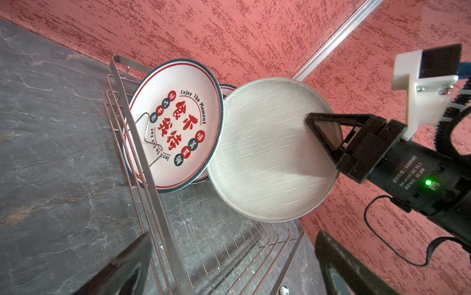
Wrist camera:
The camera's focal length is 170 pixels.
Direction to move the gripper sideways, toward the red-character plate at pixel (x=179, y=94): left.
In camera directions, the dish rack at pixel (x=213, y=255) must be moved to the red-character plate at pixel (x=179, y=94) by 5.5 centimetres left, 27.2 centimetres up and 2.8 centimetres back.
